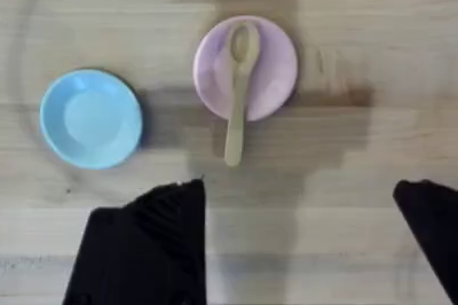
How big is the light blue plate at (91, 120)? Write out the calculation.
True size ≈ 7.7 cm
Edge pixels: (40, 119), (141, 119)
Size in pixels = 141 - 40 = 101 px
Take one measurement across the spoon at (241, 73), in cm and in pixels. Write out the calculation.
True size ≈ 9.8 cm
Edge pixels: (241, 21), (241, 151)
Size in pixels = 151 - 21 = 130 px
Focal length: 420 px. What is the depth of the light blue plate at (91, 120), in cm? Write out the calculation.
Depth = focal length * true size / size in pixels = 420 * 7.7 / 101 = 32.0 cm
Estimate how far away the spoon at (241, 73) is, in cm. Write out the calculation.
Depth = focal length * true size / size in pixels = 420 * 9.8 / 130 = 31.7 cm
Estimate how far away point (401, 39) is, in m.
0.323
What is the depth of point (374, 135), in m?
0.349
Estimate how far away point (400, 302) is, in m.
0.407
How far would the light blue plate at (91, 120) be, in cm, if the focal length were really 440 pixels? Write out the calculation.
Depth = focal length * true size / size in pixels = 440 * 7.7 / 101 = 33.5 cm
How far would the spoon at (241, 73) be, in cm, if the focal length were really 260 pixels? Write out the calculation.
Depth = focal length * true size / size in pixels = 260 * 9.8 / 130 = 19.6 cm
